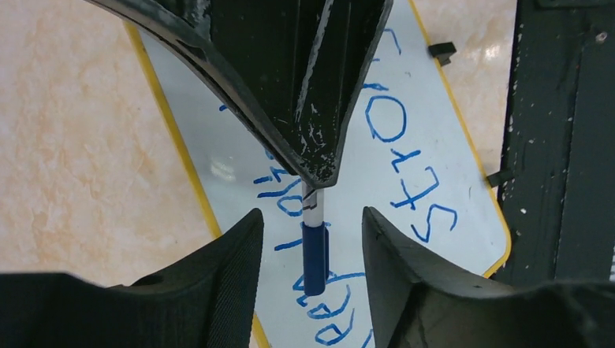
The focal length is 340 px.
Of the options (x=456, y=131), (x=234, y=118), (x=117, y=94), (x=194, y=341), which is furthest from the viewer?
(x=117, y=94)

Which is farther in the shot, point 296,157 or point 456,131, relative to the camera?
point 456,131

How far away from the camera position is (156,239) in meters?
0.471

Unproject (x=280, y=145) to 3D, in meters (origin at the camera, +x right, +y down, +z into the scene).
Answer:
(-0.010, -0.011, 0.126)

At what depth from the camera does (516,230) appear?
1.238 ft

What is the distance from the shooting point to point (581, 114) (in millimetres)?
355

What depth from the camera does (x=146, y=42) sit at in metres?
0.220

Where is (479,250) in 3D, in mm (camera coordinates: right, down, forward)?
(167, 75, 326)

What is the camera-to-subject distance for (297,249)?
240 millimetres

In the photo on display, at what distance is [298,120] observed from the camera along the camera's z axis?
125mm

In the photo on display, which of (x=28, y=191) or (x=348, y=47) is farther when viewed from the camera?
(x=28, y=191)

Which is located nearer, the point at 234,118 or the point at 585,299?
the point at 585,299

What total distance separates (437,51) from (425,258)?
311 millimetres

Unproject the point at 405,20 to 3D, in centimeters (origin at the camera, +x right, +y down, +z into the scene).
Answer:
(10.0, -15.7, 34.4)

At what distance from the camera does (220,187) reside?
224 mm

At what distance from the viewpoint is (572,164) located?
14.14 inches

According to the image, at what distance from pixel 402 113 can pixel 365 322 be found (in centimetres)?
18.4

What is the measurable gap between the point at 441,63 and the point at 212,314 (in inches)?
14.53

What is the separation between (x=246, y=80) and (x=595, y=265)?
1.437 ft

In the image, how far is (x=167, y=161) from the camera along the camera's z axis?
0.459m

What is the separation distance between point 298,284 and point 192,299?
0.596 ft

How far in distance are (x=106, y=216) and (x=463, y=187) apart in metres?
0.468

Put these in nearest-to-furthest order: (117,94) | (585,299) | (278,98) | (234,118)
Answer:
(585,299), (278,98), (234,118), (117,94)
